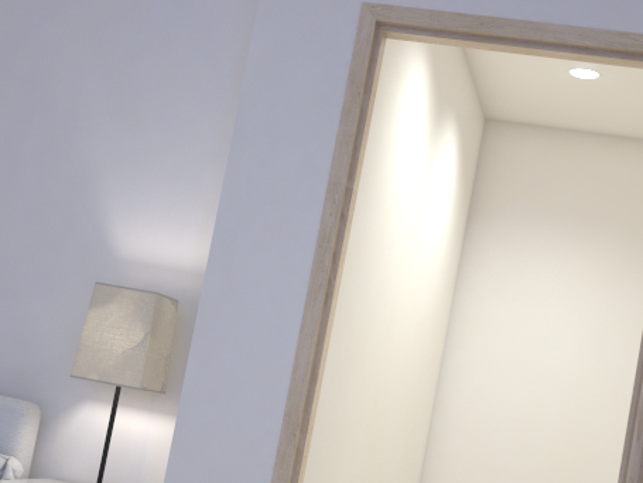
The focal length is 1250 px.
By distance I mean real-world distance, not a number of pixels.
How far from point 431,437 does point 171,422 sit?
8.29 feet

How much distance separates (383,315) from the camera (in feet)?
14.2

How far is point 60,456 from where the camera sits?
3.72 meters

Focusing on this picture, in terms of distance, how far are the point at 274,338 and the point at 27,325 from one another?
907mm

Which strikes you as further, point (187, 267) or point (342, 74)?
point (187, 267)

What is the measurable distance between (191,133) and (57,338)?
29.2 inches

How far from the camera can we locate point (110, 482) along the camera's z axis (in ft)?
12.1

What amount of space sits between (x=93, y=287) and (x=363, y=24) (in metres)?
1.14

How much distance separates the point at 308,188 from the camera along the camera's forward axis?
11.1 feet

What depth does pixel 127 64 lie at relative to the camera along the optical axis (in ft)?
12.8

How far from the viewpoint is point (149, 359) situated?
3.46 meters

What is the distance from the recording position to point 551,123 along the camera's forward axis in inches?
237

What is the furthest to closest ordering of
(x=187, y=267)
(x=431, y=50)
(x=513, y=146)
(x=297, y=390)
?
(x=513, y=146), (x=431, y=50), (x=187, y=267), (x=297, y=390)

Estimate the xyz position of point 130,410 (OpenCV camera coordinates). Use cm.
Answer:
(-57, 50, 370)

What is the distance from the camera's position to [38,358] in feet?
12.4

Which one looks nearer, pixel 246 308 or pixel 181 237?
pixel 246 308

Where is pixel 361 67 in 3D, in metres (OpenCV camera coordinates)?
(0.11, -0.47, 3.41)

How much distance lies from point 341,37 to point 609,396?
3001 millimetres

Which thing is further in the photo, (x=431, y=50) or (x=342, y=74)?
(x=431, y=50)

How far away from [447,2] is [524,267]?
280 cm

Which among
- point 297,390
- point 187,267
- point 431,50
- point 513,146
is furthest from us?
point 513,146

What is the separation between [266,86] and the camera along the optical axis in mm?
3463

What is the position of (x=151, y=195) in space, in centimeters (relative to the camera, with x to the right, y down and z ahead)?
(-51, -14, 380)
